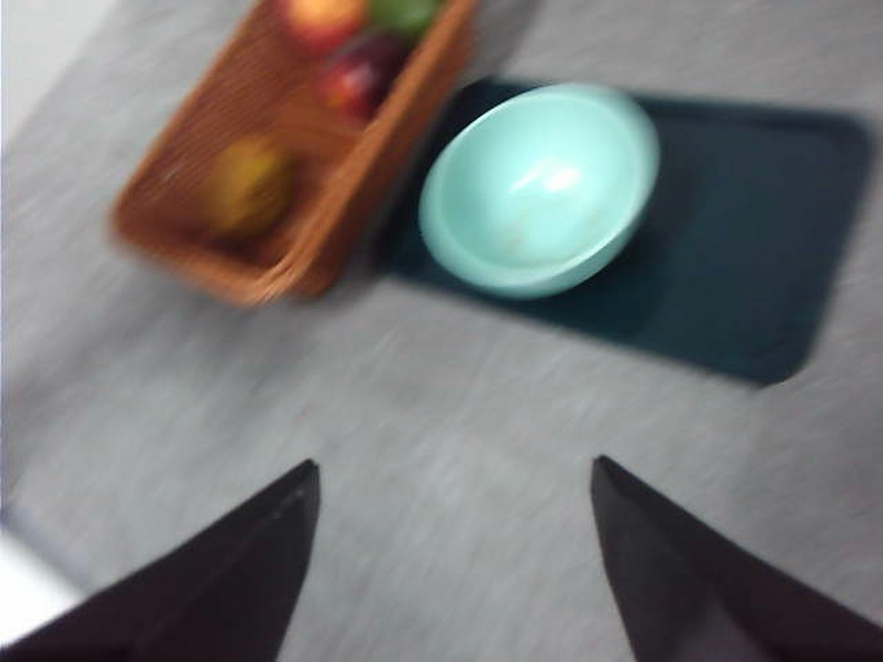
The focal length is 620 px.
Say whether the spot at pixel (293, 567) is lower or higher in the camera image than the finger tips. lower
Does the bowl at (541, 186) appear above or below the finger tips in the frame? above
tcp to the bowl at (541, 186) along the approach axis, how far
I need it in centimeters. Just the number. 29.5
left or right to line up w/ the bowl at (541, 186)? right
